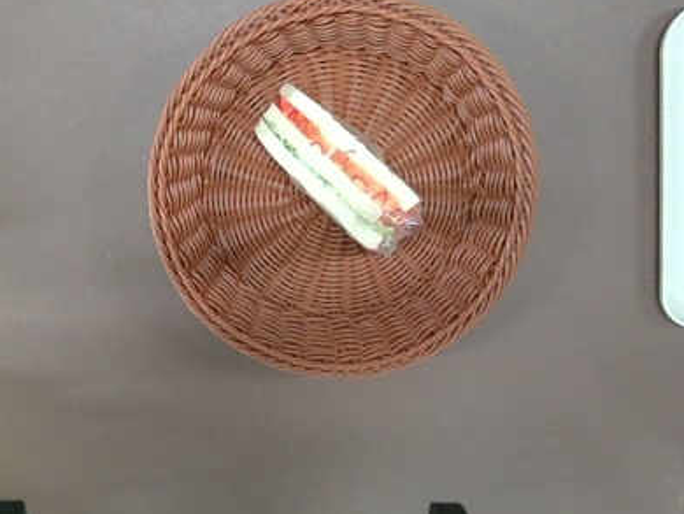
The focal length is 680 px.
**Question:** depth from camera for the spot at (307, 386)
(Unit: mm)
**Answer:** 614

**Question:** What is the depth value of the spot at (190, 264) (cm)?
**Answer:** 53.6

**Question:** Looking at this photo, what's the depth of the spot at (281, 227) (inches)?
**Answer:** 22.3

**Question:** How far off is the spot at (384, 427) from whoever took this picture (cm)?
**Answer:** 62.8

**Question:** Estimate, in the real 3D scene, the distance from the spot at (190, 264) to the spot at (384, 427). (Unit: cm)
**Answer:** 23.9

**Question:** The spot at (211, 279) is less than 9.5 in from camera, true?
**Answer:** no

